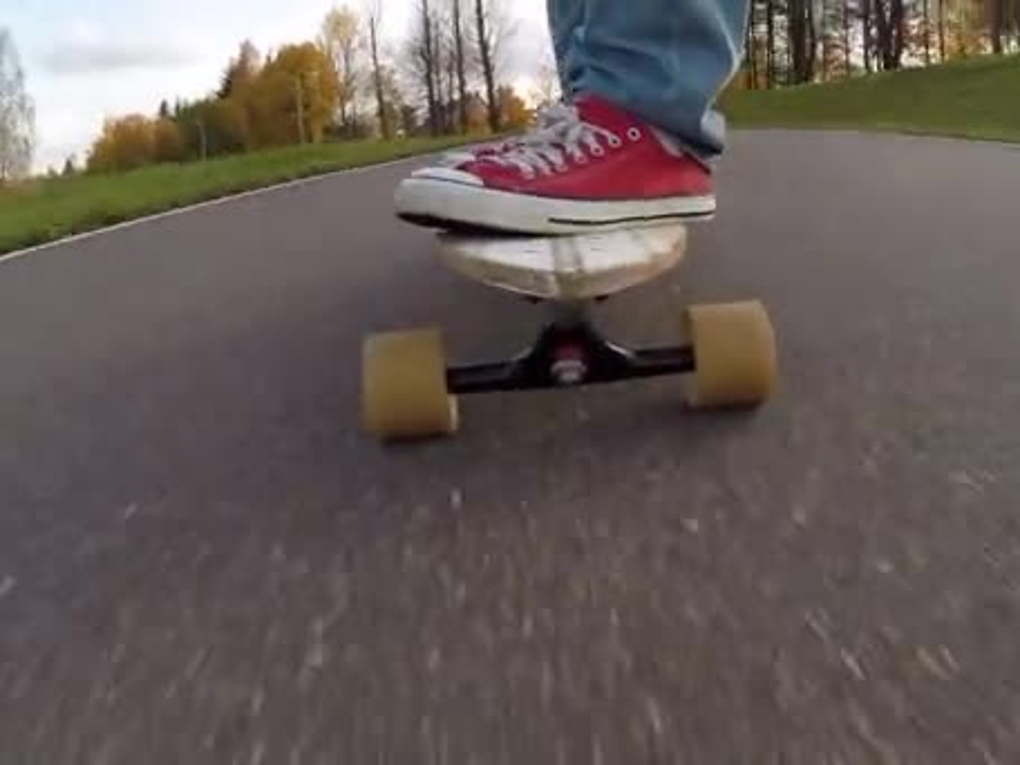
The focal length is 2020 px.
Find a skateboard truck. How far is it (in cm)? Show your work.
Position in the image: (569, 361)
Edges: (446, 372), (690, 350)
Apparent size = √((690 − 446)² + (372 − 350)²) = 245 px
Real size ≈ 17.0 cm
Depth = focal length × real size ÷ apparent size = 2020 × 17.0 ÷ 245 = 140.2 cm
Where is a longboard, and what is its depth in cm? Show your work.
Position in the image: (567, 334)
Edges: (365, 352), (763, 312)
Apparent size = √((763 − 365)² + (352 − 312)²) = 400 px
Real size ≈ 27.4 cm
Depth = focal length × real size ÷ apparent size = 2020 × 27.4 ÷ 400 = 138.4 cm
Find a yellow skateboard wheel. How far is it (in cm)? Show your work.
Position in the image: (405, 385)
Edges: (394, 332), (417, 437)
Apparent size = √((417 − 394)² + (437 − 332)²) = 107 px
Real size ≈ 7.3 cm
Depth = focal length × real size ÷ apparent size = 2020 × 7.3 ÷ 107 = 137.8 cm
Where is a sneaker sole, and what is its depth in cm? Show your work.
Position in the image: (537, 209)
Edges: (394, 204), (714, 215)
Apparent size = √((714 − 394)² + (215 − 204)²) = 320 px
Real size ≈ 22.1 cm
Depth = focal length × real size ÷ apparent size = 2020 × 22.1 ÷ 320 = 139.5 cm
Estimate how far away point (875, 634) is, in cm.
105.4
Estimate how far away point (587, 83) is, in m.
1.551
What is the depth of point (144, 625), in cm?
111.5
